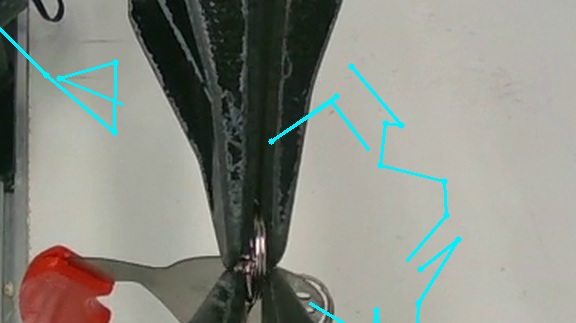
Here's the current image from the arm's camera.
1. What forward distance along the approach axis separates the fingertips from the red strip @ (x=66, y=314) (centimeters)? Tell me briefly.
The red strip @ (x=66, y=314) is 1.1 cm ahead.
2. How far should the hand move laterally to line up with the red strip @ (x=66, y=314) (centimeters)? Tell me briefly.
5.6 cm to the left.
